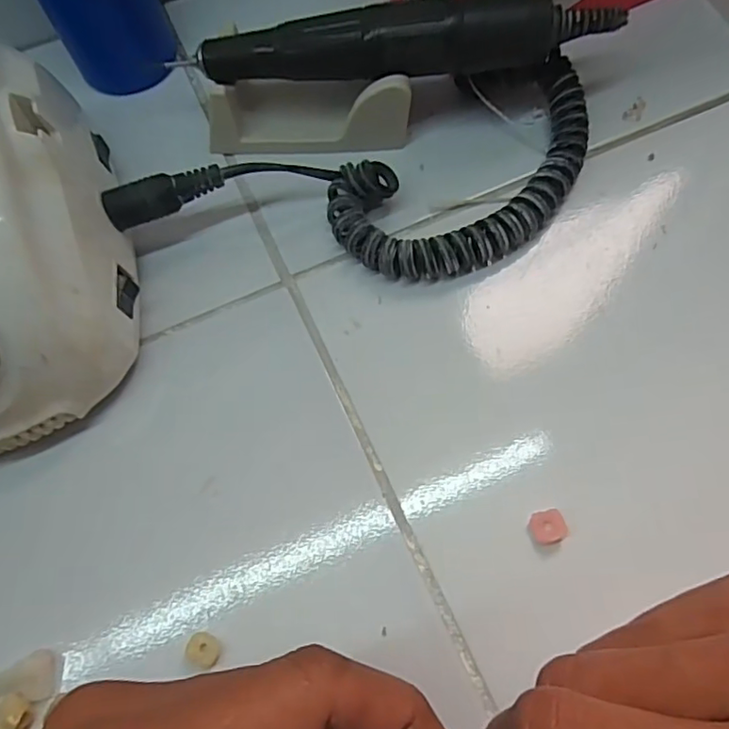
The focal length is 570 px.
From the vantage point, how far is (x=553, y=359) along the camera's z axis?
569mm

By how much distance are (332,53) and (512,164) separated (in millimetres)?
91

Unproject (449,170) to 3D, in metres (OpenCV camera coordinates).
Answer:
(0.038, -0.087, 0.258)

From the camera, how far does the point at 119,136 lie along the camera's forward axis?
0.27m

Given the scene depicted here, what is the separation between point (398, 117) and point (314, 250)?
6.7 cm

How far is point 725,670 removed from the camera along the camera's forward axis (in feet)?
0.41

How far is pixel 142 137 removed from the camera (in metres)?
0.27

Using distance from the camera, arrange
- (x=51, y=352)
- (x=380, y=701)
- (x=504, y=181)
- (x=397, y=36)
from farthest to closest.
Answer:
(x=504, y=181), (x=397, y=36), (x=51, y=352), (x=380, y=701)

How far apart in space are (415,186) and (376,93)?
0.04 meters

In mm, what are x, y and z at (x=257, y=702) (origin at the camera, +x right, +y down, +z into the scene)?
(-24, 76, 128)

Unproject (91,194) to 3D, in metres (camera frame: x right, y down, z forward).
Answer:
(-0.103, -0.064, 0.216)

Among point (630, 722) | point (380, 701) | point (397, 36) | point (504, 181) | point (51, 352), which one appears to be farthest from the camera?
point (504, 181)

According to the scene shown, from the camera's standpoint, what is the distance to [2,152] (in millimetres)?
183

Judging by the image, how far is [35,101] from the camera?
20.3cm

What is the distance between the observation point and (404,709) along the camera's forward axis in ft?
0.46

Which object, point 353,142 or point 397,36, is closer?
point 397,36

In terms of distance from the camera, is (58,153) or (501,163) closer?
(58,153)

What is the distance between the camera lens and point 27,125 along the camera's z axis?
0.19 meters

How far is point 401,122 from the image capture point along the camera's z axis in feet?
0.82

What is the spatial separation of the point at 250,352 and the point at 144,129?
248mm

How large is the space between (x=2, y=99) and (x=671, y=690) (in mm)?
256

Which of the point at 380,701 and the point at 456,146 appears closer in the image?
the point at 380,701

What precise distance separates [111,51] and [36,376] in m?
0.17
